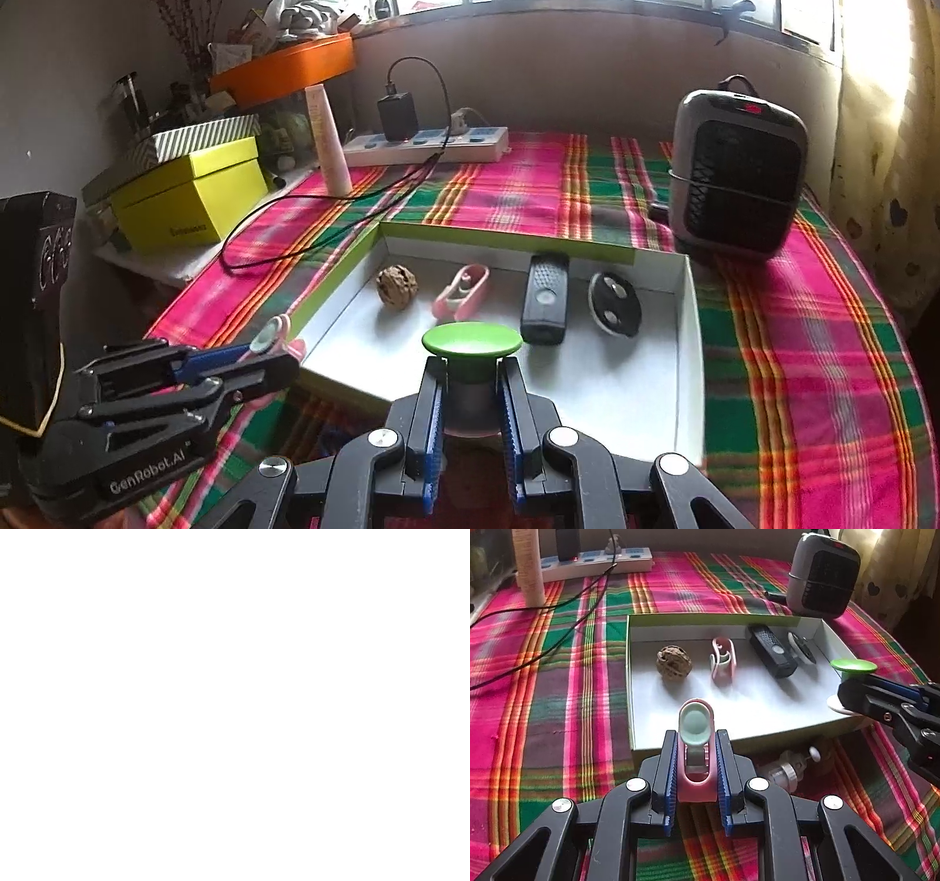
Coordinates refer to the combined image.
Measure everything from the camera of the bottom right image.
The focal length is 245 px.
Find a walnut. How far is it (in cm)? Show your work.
Pixel: (674, 663)
Edges: (663, 647), (682, 678)
Apparent size = √((682 − 663)² + (678 − 647)²) = 36 px
True size ≈ 3.2 cm
Depth = focal length × true size / apparent size = 245 × 3.2 / 36 = 21.8 cm
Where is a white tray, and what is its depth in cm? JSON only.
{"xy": [775, 707], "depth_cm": 21.5}
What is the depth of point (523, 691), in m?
0.190
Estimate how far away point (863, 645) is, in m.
0.331
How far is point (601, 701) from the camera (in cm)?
19.7
